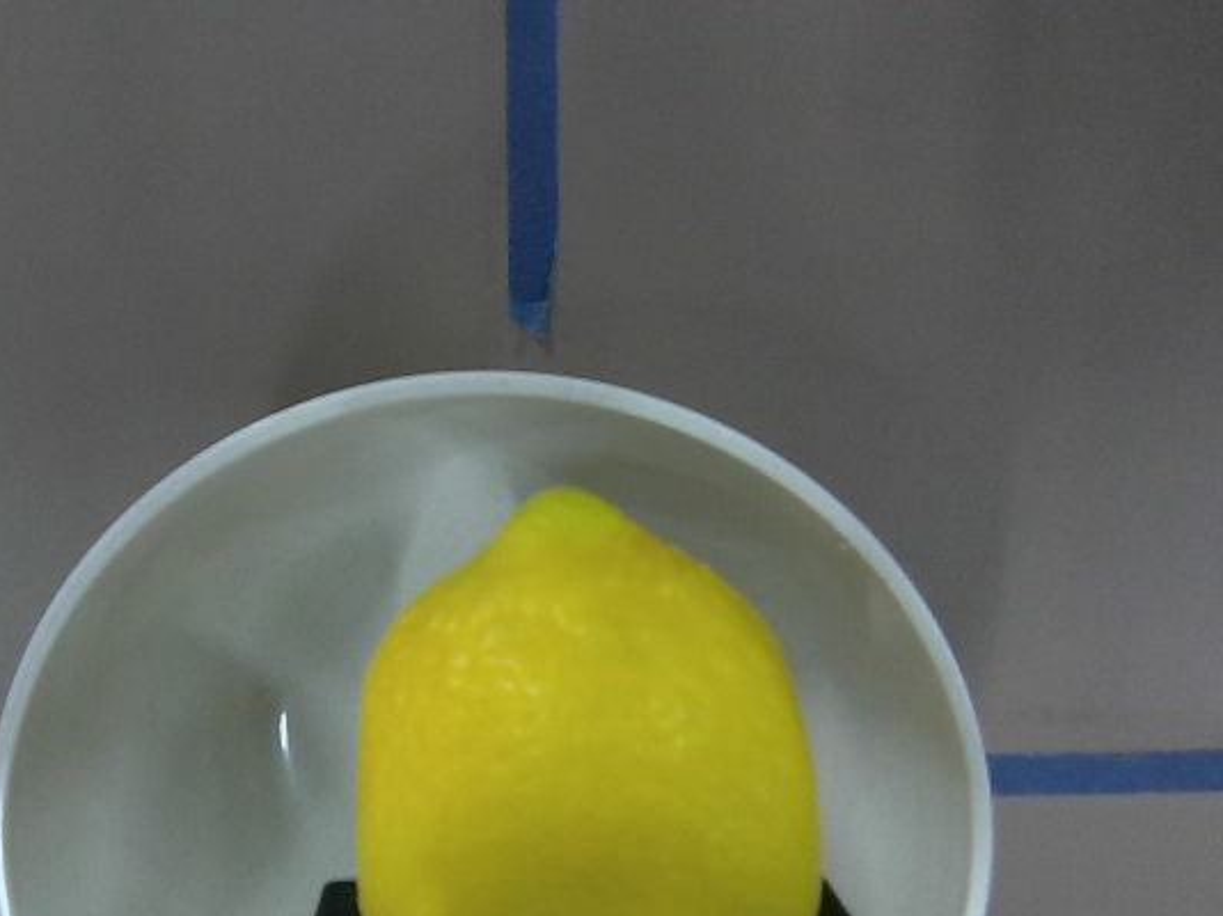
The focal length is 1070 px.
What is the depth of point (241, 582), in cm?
20.1
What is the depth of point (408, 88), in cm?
20.3
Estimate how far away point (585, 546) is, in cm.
13.8
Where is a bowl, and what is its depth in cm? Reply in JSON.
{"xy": [172, 795], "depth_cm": 19.7}
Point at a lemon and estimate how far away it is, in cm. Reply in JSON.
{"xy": [589, 848], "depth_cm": 12.7}
